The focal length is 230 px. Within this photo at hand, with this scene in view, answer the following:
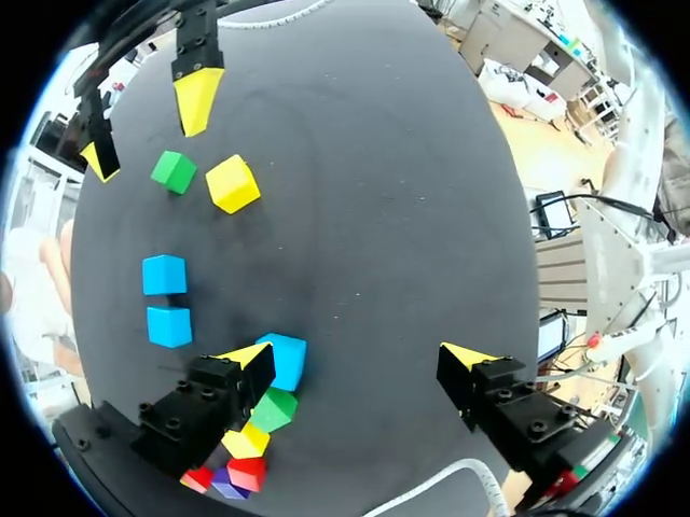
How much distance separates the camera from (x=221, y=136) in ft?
0.562

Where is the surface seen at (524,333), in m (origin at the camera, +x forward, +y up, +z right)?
(0.171, -0.069, 0.168)

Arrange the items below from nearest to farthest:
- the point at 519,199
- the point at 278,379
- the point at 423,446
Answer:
the point at 278,379, the point at 423,446, the point at 519,199

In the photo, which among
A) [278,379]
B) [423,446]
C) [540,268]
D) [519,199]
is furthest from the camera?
[540,268]

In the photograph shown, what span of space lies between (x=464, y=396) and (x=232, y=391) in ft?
0.288

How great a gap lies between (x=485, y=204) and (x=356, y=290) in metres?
0.141

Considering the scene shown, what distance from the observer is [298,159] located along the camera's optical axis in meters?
0.173

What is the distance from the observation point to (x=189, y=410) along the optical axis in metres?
0.041

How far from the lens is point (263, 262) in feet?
0.538

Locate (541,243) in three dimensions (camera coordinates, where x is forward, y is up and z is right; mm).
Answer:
(402, 46, 440)

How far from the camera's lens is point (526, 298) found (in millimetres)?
174

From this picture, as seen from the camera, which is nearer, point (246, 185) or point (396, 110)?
point (246, 185)

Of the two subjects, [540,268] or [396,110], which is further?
[540,268]

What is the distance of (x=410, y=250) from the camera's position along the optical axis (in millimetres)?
171

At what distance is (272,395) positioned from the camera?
5.16 inches

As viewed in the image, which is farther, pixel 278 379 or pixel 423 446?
pixel 423 446

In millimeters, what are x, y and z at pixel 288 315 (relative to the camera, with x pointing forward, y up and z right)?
(161, -39, -50)

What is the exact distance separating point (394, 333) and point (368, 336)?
0.065ft

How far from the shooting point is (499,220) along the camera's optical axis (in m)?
0.179

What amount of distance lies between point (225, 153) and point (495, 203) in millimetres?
258

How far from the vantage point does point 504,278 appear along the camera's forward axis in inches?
6.87

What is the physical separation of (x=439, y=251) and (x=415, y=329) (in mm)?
64

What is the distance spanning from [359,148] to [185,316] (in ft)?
0.677
